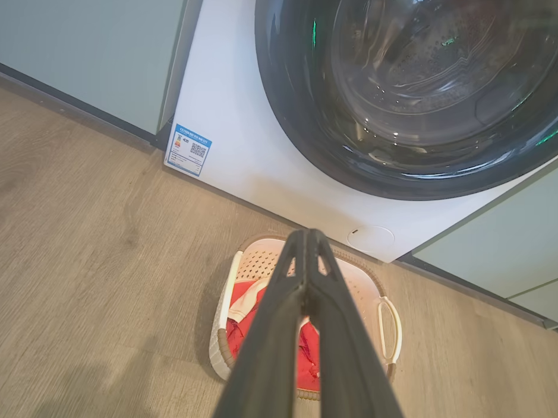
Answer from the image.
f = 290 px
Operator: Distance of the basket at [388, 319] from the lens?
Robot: Roughly 0.508 m.
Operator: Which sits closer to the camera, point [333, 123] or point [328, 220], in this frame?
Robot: Point [333, 123].
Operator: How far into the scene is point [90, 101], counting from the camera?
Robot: Roughly 0.558 m.
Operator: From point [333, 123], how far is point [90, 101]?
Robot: Roughly 0.448 m.
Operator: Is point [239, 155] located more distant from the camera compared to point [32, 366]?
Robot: Yep.
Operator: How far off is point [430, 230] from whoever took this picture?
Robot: Roughly 0.626 m.
